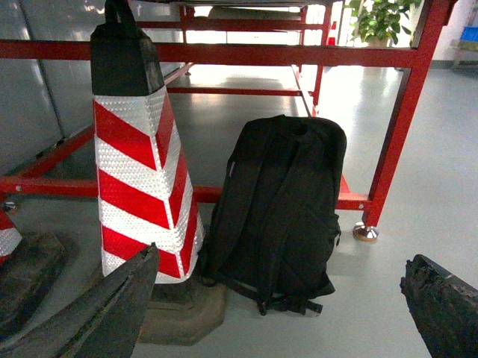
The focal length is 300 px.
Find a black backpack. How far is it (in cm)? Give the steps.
Position in the image: (279, 216)
Opposite edges: (263, 314), (282, 115)
Span in pixels = √((282 - 263)² + (314 - 115)²) = 200 px
Physical span ≈ 47.4 cm
Distance = focal length · physical span / span in pixels = 300 · 47.4 / 200 = 71.1 cm
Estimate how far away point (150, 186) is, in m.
0.580
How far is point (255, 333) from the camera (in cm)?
69.1
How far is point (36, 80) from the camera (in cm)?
125.5
